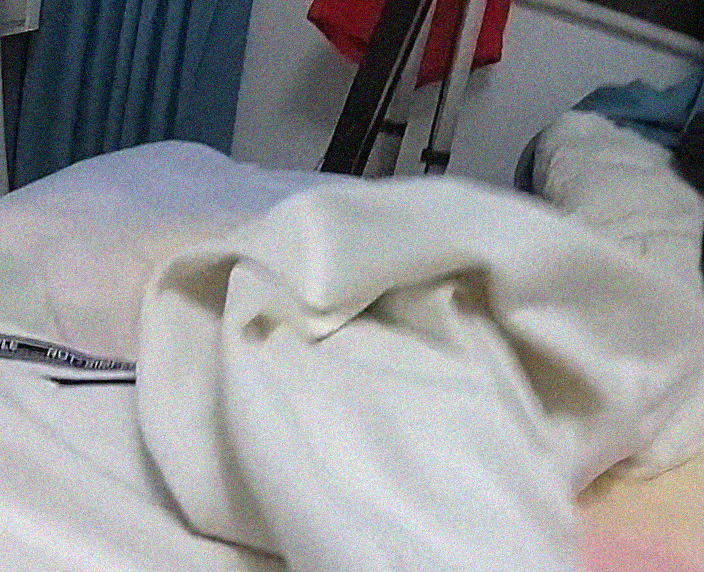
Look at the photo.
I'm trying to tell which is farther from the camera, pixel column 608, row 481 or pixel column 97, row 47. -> pixel column 97, row 47
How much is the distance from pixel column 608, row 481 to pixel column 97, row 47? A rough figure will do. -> It comes to 5 feet.
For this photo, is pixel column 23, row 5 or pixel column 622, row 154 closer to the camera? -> Pixel column 622, row 154 is closest.
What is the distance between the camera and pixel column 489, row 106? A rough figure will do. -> I'd say 5 feet.
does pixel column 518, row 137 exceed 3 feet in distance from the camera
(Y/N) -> Y
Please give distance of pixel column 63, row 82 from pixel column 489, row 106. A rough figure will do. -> Approximately 3 feet.
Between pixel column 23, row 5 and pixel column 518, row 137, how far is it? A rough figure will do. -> I'd say 4 feet.
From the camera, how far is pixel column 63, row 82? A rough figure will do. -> That's 6 feet.
